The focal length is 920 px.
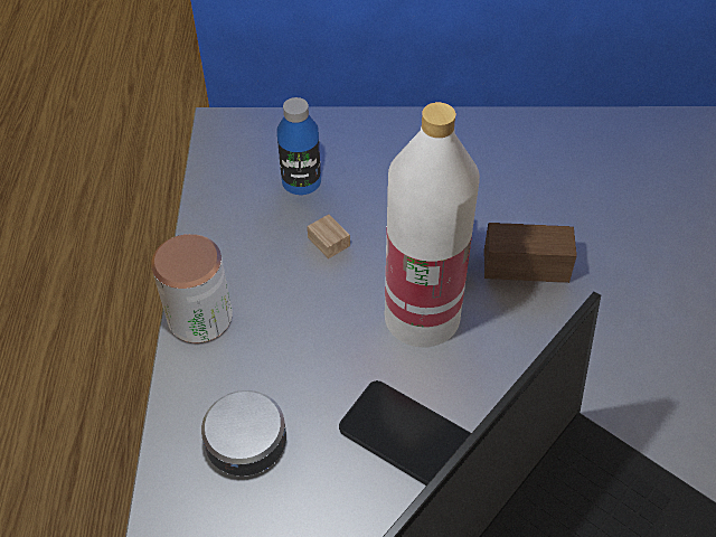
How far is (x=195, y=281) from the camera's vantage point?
961mm

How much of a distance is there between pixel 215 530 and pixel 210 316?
0.23 m

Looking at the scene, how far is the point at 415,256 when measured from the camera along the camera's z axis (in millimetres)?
916

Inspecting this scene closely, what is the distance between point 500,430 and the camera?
30.49 inches

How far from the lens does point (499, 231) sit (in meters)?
1.08

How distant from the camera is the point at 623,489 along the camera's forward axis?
915 millimetres

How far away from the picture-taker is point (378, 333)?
3.446ft

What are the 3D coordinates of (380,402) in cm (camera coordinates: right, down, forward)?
(2.5, 14.3, 98.5)

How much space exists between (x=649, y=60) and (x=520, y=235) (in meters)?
0.50

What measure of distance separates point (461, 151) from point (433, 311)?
0.675 feet

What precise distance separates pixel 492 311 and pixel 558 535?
279mm

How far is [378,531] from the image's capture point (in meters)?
0.90

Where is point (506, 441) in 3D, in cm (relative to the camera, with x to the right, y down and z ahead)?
(13.0, 15.1, 80.3)

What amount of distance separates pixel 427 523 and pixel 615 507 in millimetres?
264

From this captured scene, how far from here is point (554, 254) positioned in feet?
3.46

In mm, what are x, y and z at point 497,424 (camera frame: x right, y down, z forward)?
(115, 129, 760)

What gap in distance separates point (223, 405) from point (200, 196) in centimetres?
33.6

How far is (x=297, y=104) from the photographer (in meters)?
1.10
